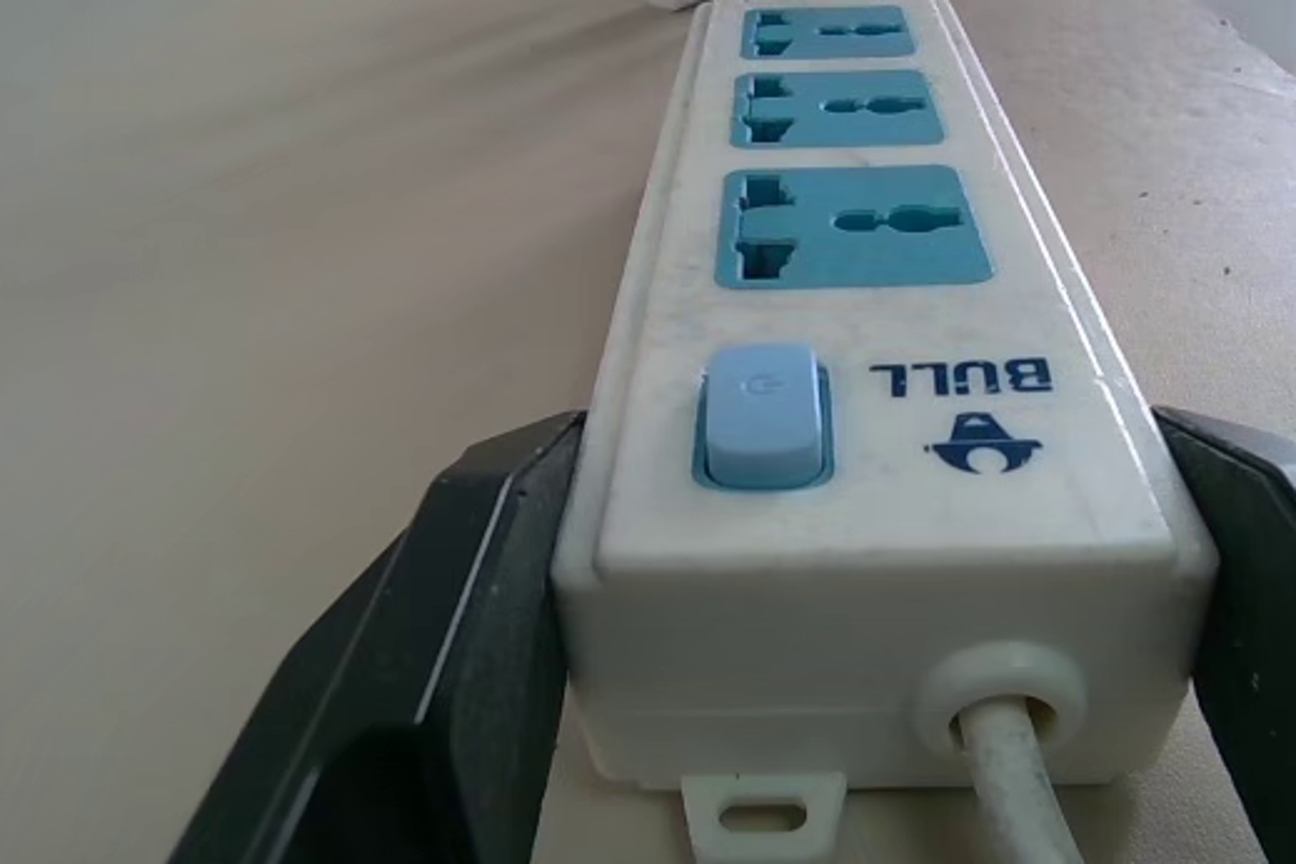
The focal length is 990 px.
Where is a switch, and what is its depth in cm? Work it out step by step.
Pixel: (760, 385)
Endpoints: (705, 415), (822, 415)
Size in pixels = 822 − 705 = 117 px
Real size ≈ 1.0 cm
Depth = focal length × real size ÷ size in pixels = 990 × 1.0 ÷ 117 = 8.5 cm
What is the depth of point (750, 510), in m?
0.082
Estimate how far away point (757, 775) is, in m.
0.096
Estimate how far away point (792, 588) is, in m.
0.079
